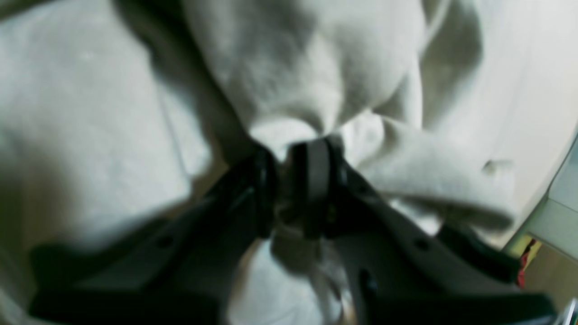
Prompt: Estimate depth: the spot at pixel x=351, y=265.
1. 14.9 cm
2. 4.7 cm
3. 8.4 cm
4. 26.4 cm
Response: 3

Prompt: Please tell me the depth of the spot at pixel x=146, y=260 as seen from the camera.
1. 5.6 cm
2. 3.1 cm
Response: 1

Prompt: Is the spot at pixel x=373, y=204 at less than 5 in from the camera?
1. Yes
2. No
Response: 1

